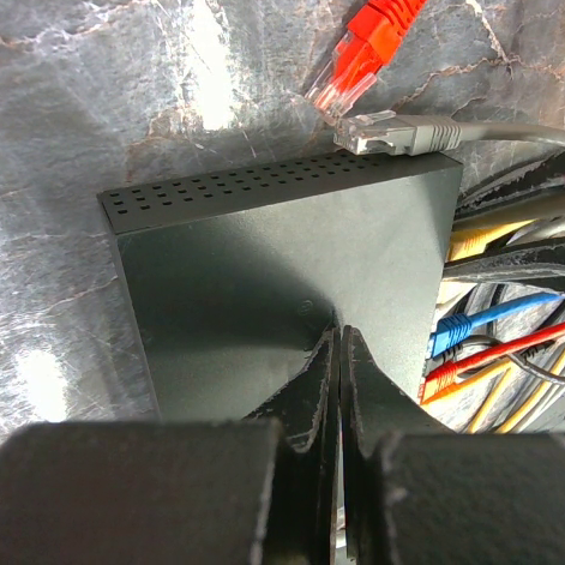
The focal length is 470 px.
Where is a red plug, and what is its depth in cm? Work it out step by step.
Pixel: (371, 42)
Opposite edges: (345, 35), (389, 62)
Size in the image = √((389 - 345)² + (62 - 35)²) = 52 px
Physical size ≈ 1.4 cm
Depth = focal length · physical size / size in the image = 470 · 1.4 / 52 = 12.7 cm
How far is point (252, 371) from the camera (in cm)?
13.9
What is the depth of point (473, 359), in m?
0.236
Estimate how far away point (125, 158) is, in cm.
11.4
